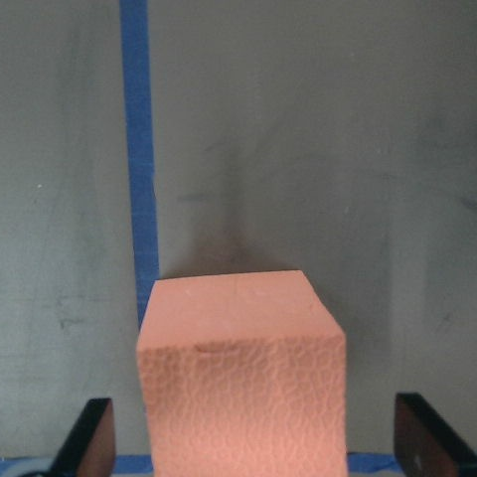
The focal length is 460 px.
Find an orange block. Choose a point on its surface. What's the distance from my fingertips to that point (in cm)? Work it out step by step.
Where the fingertips would meet: pixel (250, 404), depth: about 16.0 cm
Orange block: pixel (241, 352), depth: about 12.9 cm
Ahead = object depth - fingertip depth = 12.9 - 16.0 = -3.1 cm
Right of the fingertips: about -0.5 cm
Down from the fingertips: about -2.6 cm
Straight-line distance = sqrt(ahead^2 + right^2 + down^2) = sqrt((-3.1)^2 + (-0.5)^2 + (-2.6)^2) = 4.1 cm
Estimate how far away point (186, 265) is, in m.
0.189
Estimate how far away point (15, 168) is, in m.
0.179
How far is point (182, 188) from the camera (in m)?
0.182
